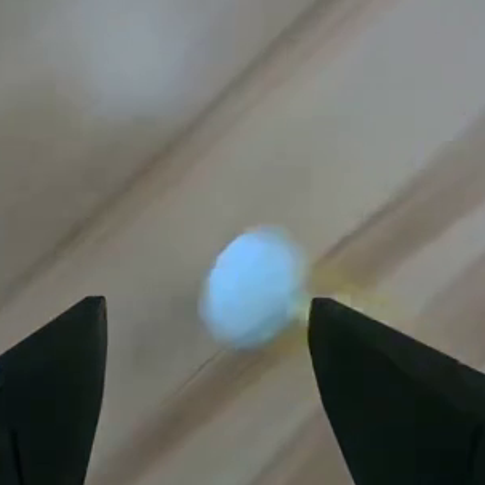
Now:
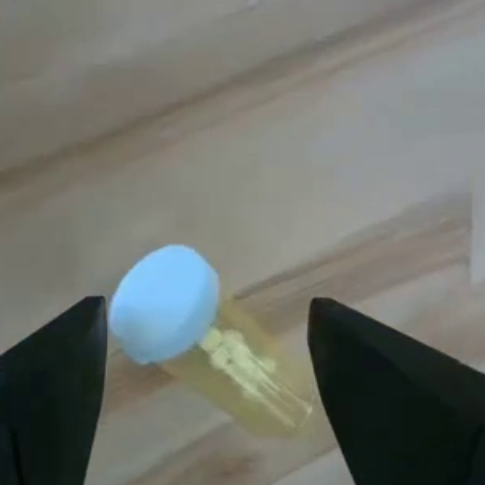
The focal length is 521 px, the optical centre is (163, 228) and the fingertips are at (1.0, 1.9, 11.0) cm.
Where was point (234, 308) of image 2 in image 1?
[326, 269]
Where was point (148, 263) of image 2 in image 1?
[227, 255]
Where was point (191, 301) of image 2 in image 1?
[272, 282]
